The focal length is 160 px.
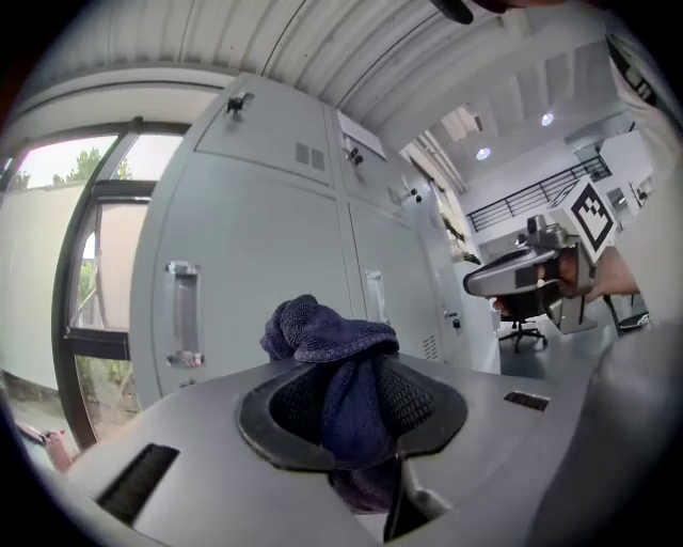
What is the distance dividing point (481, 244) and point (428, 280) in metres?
6.440

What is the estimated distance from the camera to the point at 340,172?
0.343 meters

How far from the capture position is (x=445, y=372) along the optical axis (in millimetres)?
65

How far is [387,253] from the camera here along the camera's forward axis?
14.15 inches

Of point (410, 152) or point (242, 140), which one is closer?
point (242, 140)

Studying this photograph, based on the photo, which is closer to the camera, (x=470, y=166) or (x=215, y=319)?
(x=215, y=319)

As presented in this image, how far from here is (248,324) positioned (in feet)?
0.537

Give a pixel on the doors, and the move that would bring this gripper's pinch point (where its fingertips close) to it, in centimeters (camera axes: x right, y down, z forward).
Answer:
(245, 246), offset (-13.3, -8.7, 7.4)

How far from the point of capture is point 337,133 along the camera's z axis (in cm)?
39.5

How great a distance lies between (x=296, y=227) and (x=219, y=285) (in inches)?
5.32

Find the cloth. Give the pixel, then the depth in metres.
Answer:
(329,340), 0.091 metres

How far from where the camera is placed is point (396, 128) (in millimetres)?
1238

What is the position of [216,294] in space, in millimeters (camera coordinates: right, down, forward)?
(-144, 24, 151)

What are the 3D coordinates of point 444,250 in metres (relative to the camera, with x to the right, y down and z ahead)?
(0.430, -0.096, 0.633)

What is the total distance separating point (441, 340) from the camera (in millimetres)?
416

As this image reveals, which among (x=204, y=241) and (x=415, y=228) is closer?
(x=204, y=241)

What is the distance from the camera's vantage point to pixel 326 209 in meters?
0.282

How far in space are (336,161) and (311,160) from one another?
0.260 feet

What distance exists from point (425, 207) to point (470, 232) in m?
5.934
